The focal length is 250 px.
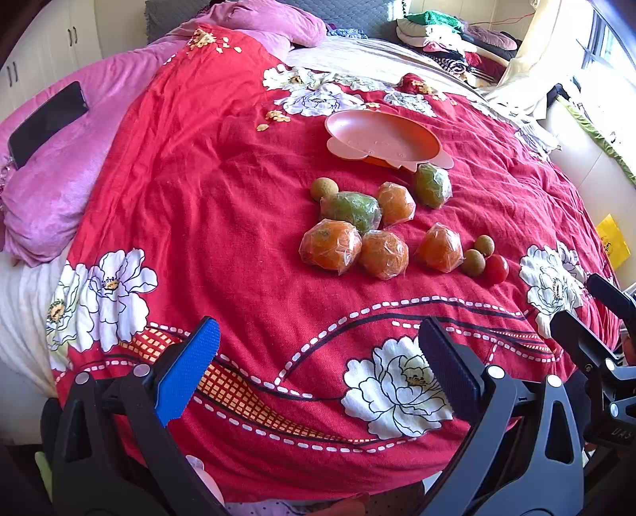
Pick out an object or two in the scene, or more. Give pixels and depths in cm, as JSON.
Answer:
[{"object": "wrapped oranges", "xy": [332, 245], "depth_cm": 17.6}, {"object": "red quilt", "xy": [223, 222], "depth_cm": 20.6}, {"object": "pink plate", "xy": [382, 136], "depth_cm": 30.9}]

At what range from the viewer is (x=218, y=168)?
0.873 ft

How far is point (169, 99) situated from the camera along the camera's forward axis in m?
0.257

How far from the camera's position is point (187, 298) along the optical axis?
0.169m

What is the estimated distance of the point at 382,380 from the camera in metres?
0.151

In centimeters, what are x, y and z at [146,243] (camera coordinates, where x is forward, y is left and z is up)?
(19.3, 16.3, 1.0)

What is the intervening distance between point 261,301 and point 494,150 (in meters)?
0.444

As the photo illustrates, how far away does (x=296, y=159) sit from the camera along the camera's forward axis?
26.1 centimetres

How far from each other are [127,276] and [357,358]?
0.204 meters

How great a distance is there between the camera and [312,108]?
0.339 meters

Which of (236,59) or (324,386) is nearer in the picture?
(324,386)

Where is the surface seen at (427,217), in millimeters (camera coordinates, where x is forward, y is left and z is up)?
(233, -113, 38)

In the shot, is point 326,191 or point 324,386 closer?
point 324,386

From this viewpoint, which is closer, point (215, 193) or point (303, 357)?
point (303, 357)

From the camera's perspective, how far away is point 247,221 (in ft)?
0.674

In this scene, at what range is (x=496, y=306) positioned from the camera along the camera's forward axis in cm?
17.2

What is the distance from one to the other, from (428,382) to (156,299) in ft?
0.724

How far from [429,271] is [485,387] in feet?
0.496
